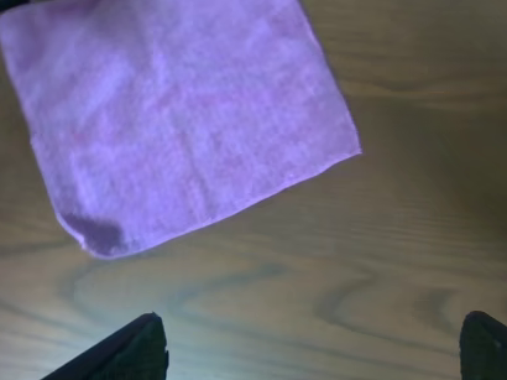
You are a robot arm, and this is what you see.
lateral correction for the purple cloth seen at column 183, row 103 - Left.
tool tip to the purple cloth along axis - 0.330 meters.
